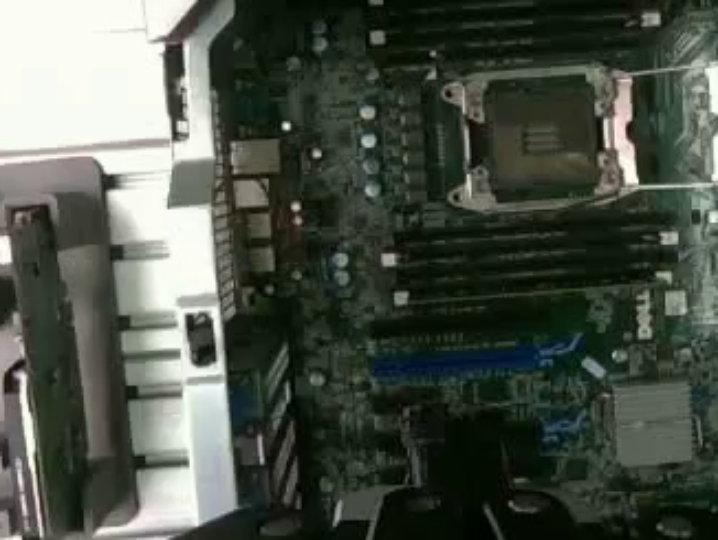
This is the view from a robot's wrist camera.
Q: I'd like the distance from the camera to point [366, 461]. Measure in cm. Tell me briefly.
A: Looks like 48.7 cm.
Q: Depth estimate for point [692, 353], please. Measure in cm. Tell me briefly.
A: 47.2 cm, roughly.
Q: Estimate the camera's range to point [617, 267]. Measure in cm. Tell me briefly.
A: It's 46.6 cm away.
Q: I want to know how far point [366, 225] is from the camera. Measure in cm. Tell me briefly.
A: Roughly 47.0 cm from the viewpoint.
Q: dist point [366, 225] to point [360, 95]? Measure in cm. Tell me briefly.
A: About 7.0 cm.
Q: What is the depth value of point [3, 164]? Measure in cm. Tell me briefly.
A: Its depth is about 49.2 cm.
